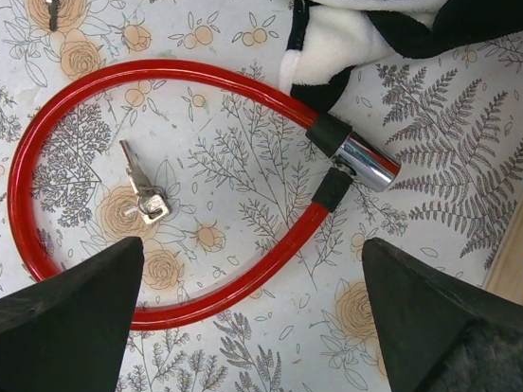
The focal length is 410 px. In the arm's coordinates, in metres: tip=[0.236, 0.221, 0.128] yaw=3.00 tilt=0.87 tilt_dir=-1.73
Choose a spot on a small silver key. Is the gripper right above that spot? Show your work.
Small silver key: at (152, 204)
Spot straight below the gripper: (251, 222)
Gap right in the image ≈ -0.064 m
Gap up in the image ≈ 0.013 m
Image right, in the arm's axes = (cos(yaw), sin(yaw)) = (cos(3.00), sin(3.00)) = (-0.990, 0.141)
Image up, in the arm's axes = (-sin(yaw), cos(yaw)) = (-0.141, -0.990)
Move = gap right × image right + gap up × image up = -0.064 × (-0.990, 0.141) + 0.013 × (-0.141, -0.990) = (0.062, -0.022) m
New position = tip + move = (0.236, 0.221) + (0.062, -0.022) = (0.298, 0.199) m
Distance to move = √(0.062² + (-0.022)²) = 0.066 m
Lined up (within 0.02 m)? 0.066 ≥ 0.02, so no
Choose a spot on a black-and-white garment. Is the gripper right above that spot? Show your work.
Black-and-white garment: at (375, 11)
Spot straight below the gripper: (251, 222)
Gap right in the image ≈ 0.069 m
Gap up in the image ≈ 0.119 m
Image right, in the arm's axes = (cos(yaw), sin(yaw)) = (cos(3.00), sin(3.00)) = (-0.990, 0.141)
Image up, in the arm's axes = (-sin(yaw), cos(yaw)) = (-0.141, -0.990)
Move = gap right × image right + gap up × image up = 0.069 × (-0.990, 0.141) + 0.119 × (-0.141, -0.990) = (-0.085, -0.108) m
New position = tip + move = (0.236, 0.221) + (-0.085, -0.108) = (0.151, 0.113) m
Distance to move = √((-0.085)² + (-0.108)²) = 0.137 m
Lined up (within 0.02 m)? 0.137 ≥ 0.02, so no
